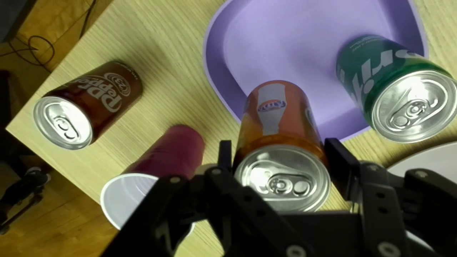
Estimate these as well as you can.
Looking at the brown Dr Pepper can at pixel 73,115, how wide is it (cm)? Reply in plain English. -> The real-world width of the brown Dr Pepper can at pixel 73,115 is close to 5.4 cm.
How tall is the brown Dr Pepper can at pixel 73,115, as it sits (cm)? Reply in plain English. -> In this pose, the height of the brown Dr Pepper can at pixel 73,115 is 10.5 cm.
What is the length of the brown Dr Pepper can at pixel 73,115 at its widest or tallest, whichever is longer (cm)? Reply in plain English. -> The longest measurement of the brown Dr Pepper can at pixel 73,115 is around 11.0 cm.
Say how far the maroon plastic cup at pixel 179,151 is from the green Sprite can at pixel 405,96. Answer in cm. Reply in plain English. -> The distance of the maroon plastic cup at pixel 179,151 from the green Sprite can at pixel 405,96 is about 20.5 cm.
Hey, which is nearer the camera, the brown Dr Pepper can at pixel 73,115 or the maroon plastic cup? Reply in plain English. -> Out of the brown Dr Pepper can at pixel 73,115 and the maroon plastic cup, closest to the camera is the brown Dr Pepper can.
